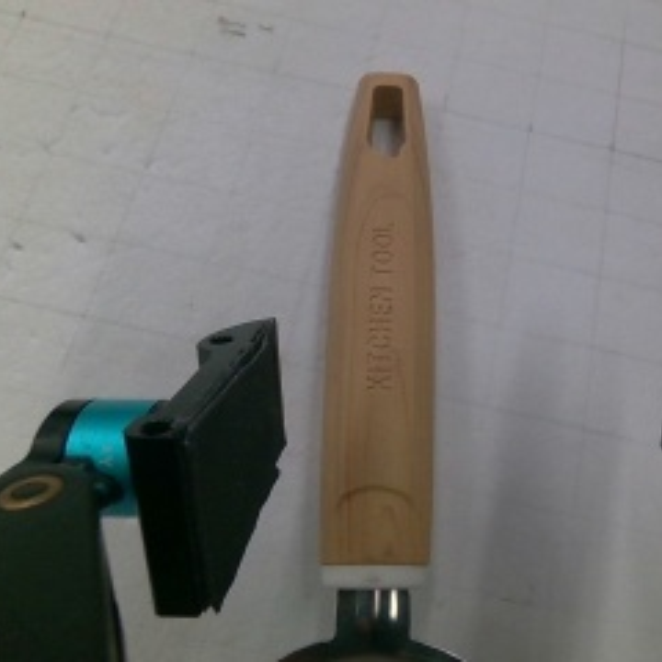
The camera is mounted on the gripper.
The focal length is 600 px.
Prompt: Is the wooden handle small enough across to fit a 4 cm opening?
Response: yes

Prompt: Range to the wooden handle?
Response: around 11.7 cm

